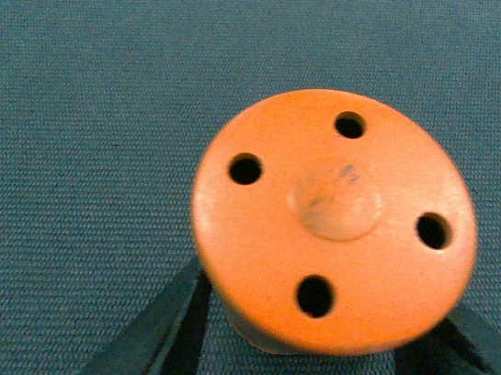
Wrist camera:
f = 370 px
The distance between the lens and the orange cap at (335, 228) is 6 cm.
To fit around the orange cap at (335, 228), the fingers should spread 5 cm.
